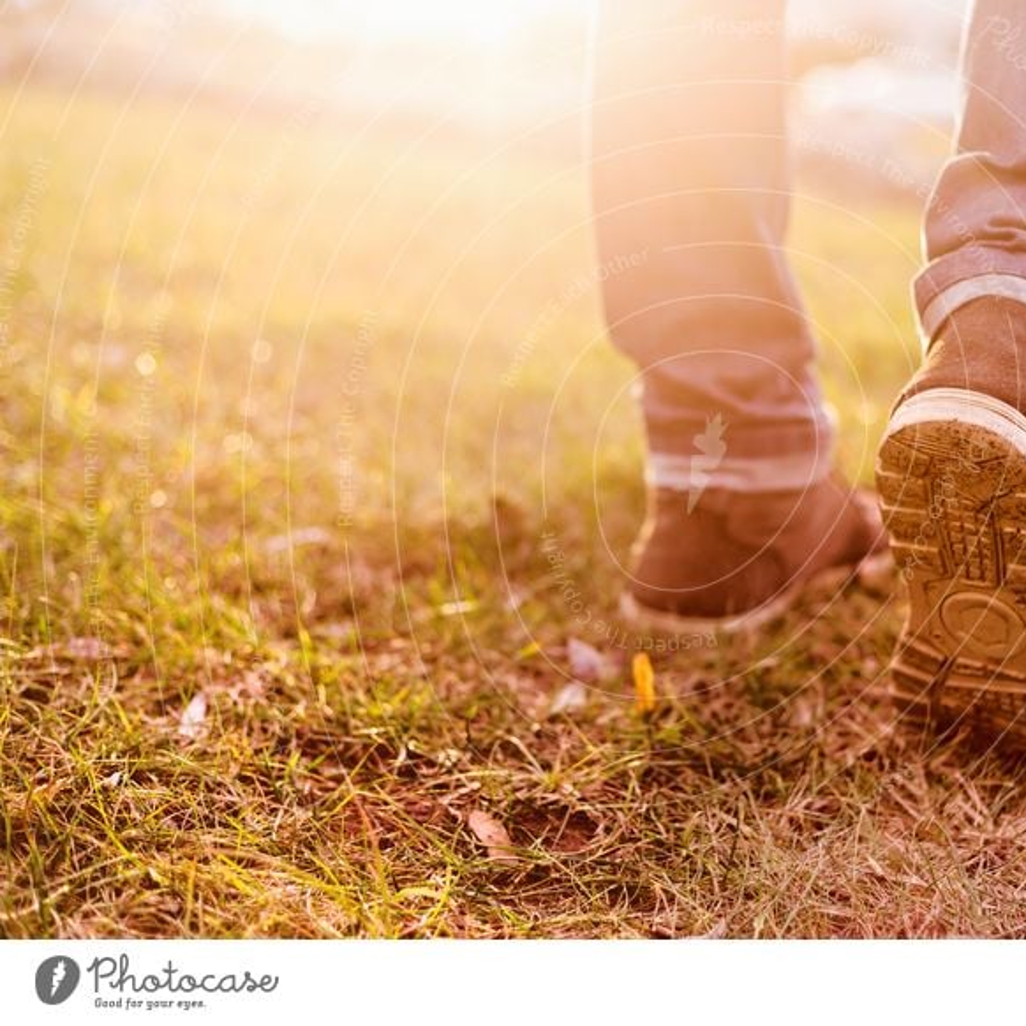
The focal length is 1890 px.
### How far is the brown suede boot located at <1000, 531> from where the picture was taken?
1070 mm

